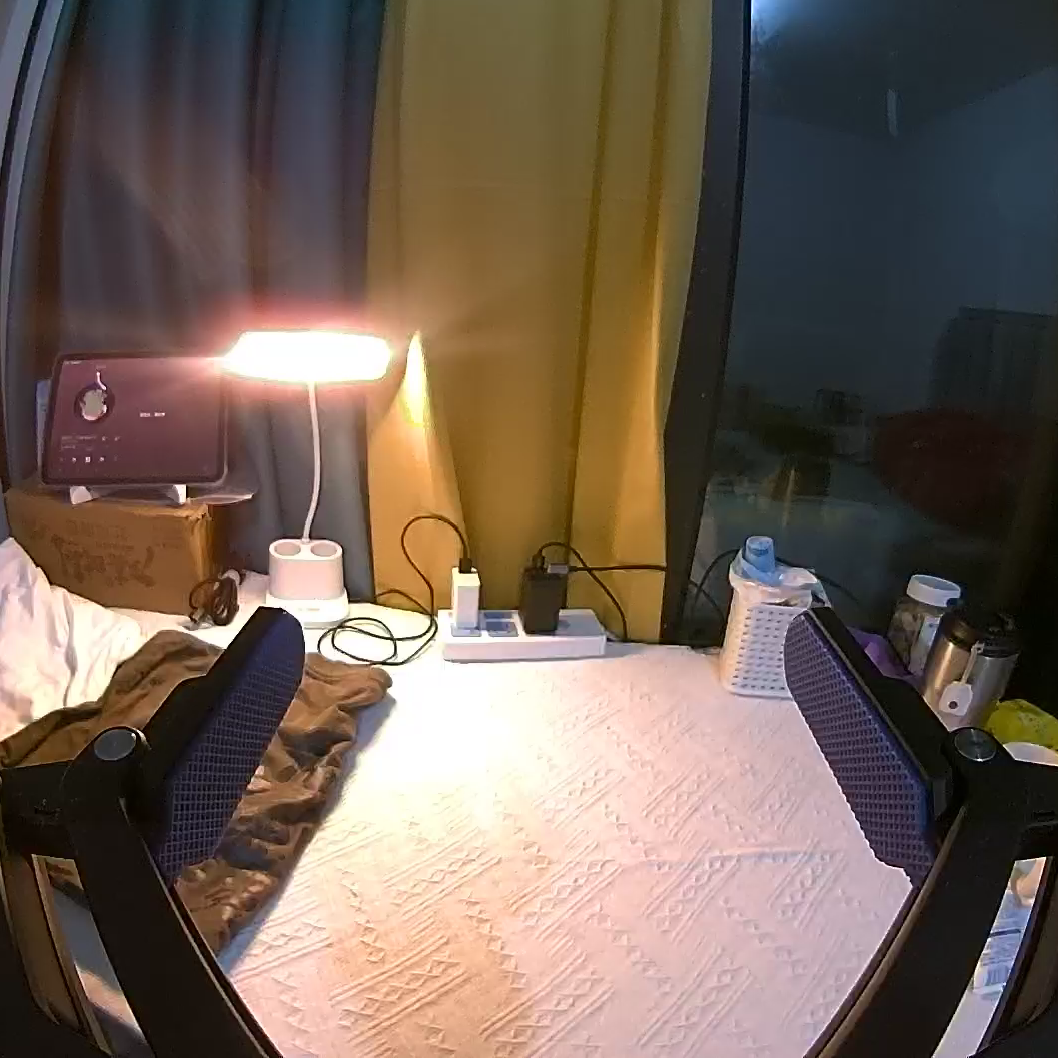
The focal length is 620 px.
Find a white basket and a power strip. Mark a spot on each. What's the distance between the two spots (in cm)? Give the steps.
White basket: pixel (753, 644), depth ≈ 57.9 cm
Power strip: pixel (497, 635), depth ≈ 65.1 cm
Offset in the image plane ≈ 26.3 cm
Depth offset = 65.1 - 57.9 = 7.2 cm
Distance = sqrt(offset in the image plane^2 + depth offset^2) = sqrt(26.3^2 + 7.2^2) = 27.3 cm
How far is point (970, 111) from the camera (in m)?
0.619
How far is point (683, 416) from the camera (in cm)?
67.8
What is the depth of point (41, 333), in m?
0.587
